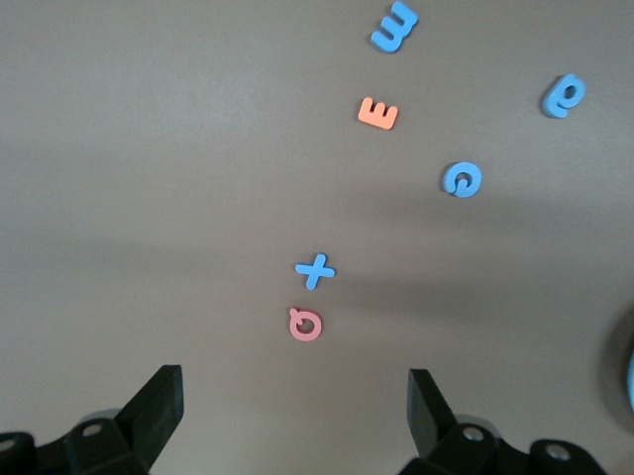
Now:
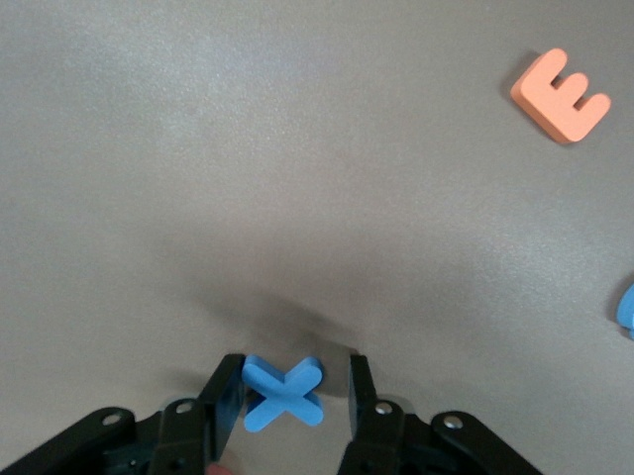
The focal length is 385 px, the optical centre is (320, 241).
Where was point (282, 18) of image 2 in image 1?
[260, 128]
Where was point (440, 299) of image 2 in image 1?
[364, 209]
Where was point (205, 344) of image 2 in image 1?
[280, 260]
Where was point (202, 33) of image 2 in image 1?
[234, 146]
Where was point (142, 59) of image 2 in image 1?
[217, 164]
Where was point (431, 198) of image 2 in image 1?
[343, 171]
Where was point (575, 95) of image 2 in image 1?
[381, 111]
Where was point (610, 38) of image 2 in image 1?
[389, 80]
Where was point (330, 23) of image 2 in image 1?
[278, 122]
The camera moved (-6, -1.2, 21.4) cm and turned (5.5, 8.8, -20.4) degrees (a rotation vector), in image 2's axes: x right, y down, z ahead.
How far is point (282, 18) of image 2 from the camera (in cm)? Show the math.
Match in image 1: (260, 128)
Lens distortion: small
Corrected for the turn = (260, 128) rotated by (-5.5, -8.8, 20.4) degrees = (239, 140)
Shift in y = 140 - 18 = 122 px
Pixels from centre = 140 - 241 = -101 px
Depth = (focal length * move down - pixels from centre * move ahead) / shift = (385 * (-1.2) - (-101) * 21.4) / 122 = (-462 - (-2161.4)) / 122 = 1699.4 / 122 = 13.9 cm
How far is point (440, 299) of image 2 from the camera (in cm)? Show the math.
Match in image 1: (364, 209)
Lens distortion: small
Corrected for the turn = (364, 209) rotated by (-5.5, -8.8, 20.4) degrees = (308, 252)
Shift in x = 308 - 440 = -132 px
Pixels from centre = 308 - 320 = -12 px
Depth = (focal length * move right - pixels from centre * move ahead) / shift = (385 * (-6) - (-12) * 21.4) / (-132) = (-2310 - (-256.8)) / (-132) = -2053.2 / (-132) = 15.6 cm
